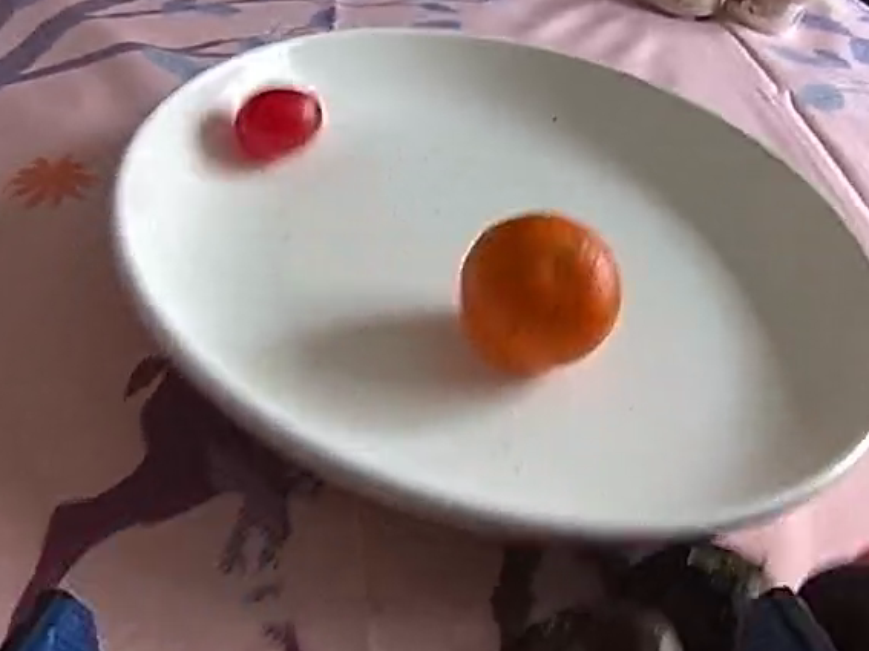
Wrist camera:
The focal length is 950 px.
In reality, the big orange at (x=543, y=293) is 48 mm wide.
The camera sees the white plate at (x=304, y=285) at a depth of 299 mm.
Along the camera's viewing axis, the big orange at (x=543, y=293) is 266 mm out.
